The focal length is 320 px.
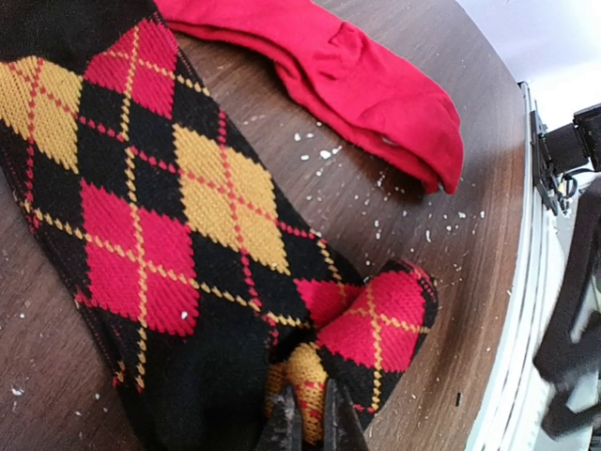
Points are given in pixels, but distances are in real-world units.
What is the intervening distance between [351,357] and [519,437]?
0.801 ft

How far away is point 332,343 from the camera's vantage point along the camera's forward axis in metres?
0.091

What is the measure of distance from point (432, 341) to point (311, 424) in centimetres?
10.9

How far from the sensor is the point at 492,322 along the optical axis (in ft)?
0.636

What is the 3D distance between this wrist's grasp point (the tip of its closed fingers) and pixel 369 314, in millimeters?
33

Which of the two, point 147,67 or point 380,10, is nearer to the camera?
point 147,67

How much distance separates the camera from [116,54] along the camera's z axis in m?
0.086

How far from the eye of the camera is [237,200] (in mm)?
102

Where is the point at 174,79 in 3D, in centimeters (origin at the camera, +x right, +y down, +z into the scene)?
(-4.8, -5.5, 9.7)

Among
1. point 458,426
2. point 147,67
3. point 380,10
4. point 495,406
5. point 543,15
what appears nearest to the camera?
point 147,67

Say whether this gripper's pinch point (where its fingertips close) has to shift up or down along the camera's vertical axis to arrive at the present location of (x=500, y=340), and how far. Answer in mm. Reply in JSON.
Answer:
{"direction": "down", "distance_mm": 26}

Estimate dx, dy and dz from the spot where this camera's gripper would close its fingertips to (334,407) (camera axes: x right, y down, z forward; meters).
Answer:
(0.006, -0.006, -0.018)

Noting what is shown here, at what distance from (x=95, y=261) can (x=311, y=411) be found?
0.072 metres

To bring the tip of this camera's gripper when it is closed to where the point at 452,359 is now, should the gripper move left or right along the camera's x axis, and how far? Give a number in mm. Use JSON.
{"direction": "right", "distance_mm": 82}

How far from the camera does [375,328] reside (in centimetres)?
9.1

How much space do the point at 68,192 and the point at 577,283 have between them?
0.562ft

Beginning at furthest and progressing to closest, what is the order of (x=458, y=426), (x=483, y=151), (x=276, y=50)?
(x=483, y=151) → (x=458, y=426) → (x=276, y=50)

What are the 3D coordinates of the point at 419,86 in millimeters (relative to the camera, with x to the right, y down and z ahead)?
(69, -92, 175)

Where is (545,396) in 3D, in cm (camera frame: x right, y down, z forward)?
(24.1, 16.6, 23.2)

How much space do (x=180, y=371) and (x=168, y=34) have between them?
0.385 feet

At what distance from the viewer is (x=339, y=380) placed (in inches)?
3.45

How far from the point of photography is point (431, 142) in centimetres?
15.7

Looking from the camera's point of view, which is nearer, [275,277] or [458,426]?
[275,277]

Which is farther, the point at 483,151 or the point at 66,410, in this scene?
the point at 483,151

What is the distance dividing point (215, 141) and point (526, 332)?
281 millimetres

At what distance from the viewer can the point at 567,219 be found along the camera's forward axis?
1.250 feet

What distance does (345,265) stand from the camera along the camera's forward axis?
0.402ft
